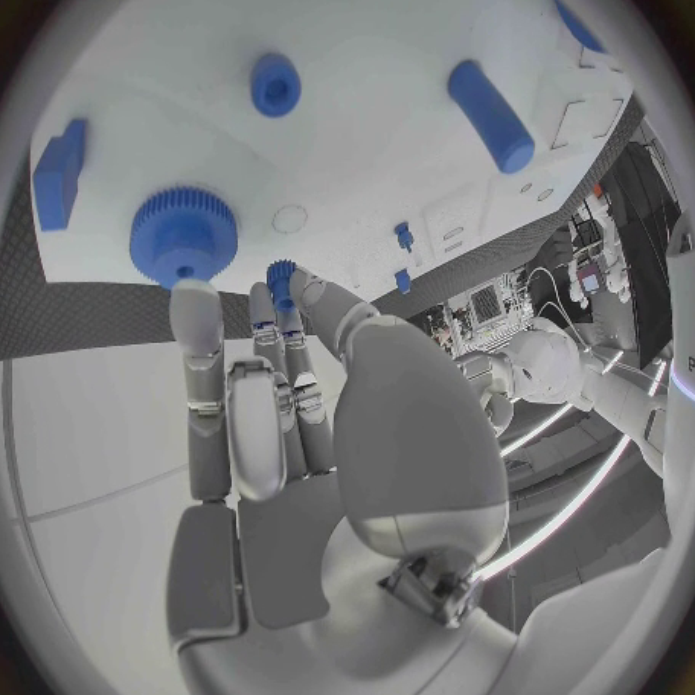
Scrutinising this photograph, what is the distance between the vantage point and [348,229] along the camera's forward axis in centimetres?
15.8

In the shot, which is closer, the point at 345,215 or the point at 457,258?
the point at 345,215

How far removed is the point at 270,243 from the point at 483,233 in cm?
26.4

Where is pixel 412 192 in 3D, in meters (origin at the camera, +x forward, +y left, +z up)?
(0.136, -0.049, 0.094)

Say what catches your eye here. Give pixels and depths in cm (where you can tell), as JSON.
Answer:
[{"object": "small blue gear", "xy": [281, 275]}, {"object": "large blue gear", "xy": [183, 235], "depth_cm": 7.5}]

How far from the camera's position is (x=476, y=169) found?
120 mm

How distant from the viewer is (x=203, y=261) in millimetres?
91

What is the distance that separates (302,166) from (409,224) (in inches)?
4.78

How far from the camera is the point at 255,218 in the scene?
0.364 ft

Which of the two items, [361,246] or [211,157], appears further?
[361,246]

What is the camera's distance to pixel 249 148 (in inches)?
2.71

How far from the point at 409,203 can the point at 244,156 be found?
12.4 centimetres

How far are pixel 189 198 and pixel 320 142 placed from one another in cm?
6.6

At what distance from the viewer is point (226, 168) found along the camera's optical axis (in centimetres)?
7.3

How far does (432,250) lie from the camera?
0.778ft

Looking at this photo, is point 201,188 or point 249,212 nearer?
point 201,188

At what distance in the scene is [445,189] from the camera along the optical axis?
139 millimetres

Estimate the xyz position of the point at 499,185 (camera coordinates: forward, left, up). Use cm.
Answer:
(13.7, -13.9, 12.0)
